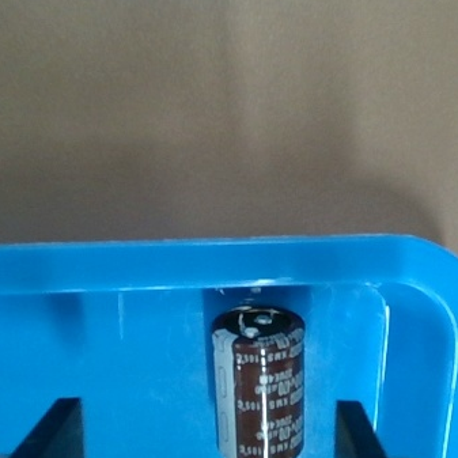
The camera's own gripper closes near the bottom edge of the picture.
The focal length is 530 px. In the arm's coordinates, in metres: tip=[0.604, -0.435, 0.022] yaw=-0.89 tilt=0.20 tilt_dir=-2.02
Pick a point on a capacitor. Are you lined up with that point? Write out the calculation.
Capacitor: at (264, 385)
Going straight down, the gripper lands at: (205, 391)
Offset right in the picture ≈ 0.017 m
Offset up in the picture ≈ 0.018 m
Picture right, in the arm's axes = (cos(yaw), sin(yaw)) = (cos(-0.89), sin(-0.89)) = (0.629, -0.777)
Picture up, in the arm's axes = (-sin(yaw), cos(yaw)) = (0.777, 0.629)
Move = offset right × picture right + offset up × picture up = 0.017 × (0.629, -0.777) + 0.018 × (0.777, 0.629) = (0.025, -0.002) m
Goal = tip + move = (0.604, -0.435) + (0.025, -0.002) = (0.629, -0.437) m
Length of the move = √(0.025² + (-0.002)²) = 0.025 m
Lined up (within 0.02 m)? 0.025 ≥ 0.02, so no
